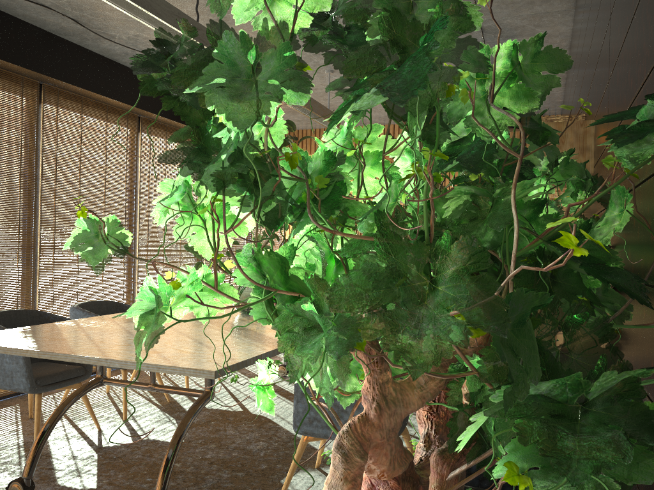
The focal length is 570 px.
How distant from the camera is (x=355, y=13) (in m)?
0.56

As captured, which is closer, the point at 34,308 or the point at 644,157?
the point at 644,157

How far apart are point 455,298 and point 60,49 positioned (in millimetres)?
6141

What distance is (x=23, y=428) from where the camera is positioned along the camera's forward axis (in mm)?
4510

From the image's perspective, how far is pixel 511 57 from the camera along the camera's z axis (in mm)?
663

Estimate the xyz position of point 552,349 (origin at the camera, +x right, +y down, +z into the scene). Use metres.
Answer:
(0.19, 0.09, 0.48)

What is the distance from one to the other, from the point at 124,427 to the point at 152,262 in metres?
4.32

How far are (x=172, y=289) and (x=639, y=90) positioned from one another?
1212 mm

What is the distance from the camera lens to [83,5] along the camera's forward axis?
15.7ft

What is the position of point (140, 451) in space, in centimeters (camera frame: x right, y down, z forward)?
(-134, 148, 407)

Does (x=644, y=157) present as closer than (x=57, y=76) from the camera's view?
Yes

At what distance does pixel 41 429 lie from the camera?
10.9ft

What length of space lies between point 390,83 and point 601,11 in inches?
88.8

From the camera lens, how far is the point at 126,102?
6417mm

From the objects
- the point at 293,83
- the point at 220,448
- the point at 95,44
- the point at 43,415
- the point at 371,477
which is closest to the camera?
the point at 293,83

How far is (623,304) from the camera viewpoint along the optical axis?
2.77ft

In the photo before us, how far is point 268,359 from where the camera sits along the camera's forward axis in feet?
4.76

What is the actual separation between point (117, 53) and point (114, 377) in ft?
11.5

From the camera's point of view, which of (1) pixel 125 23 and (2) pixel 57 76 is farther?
(2) pixel 57 76

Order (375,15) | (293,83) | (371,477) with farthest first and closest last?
(371,477)
(375,15)
(293,83)

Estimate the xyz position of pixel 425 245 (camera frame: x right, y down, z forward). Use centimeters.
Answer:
(7, 0, 39)

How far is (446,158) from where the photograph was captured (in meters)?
0.53

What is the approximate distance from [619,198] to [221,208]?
1.70ft
